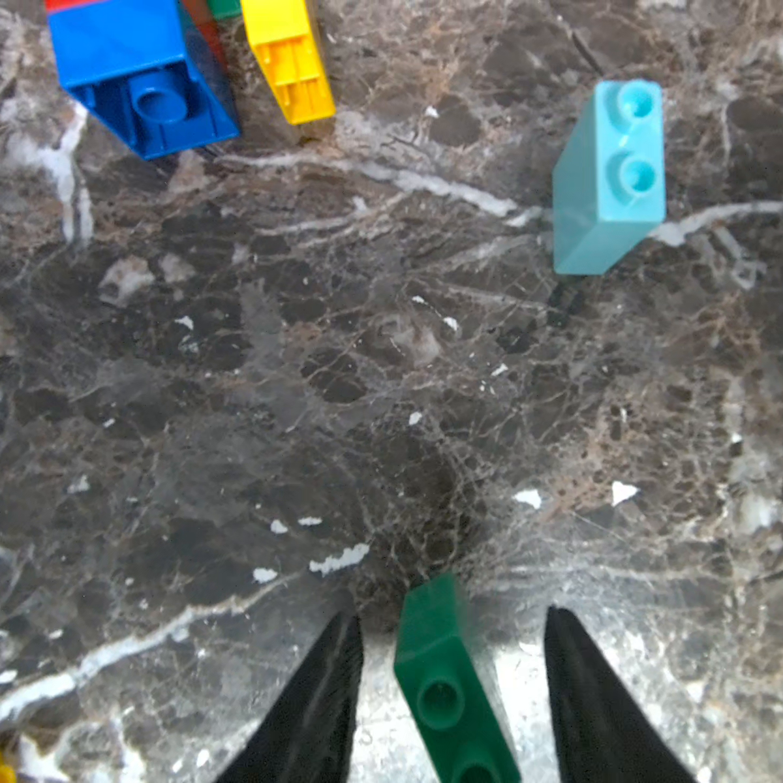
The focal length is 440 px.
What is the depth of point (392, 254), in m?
0.138
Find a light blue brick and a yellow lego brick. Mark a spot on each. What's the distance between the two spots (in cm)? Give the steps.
Light blue brick: at (611, 164), depth ≈ 10.0 cm
Yellow lego brick: at (293, 61), depth ≈ 11.9 cm
Offset across the image ≈ 8.6 cm
Depth offset = 11.9 - 10.0 = 1.9 cm
Distance = √(offset across the image² + depth offset²) = √(8.6² + 1.9²) = 8.8 cm
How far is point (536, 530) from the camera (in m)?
0.131
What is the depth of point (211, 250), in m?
0.136
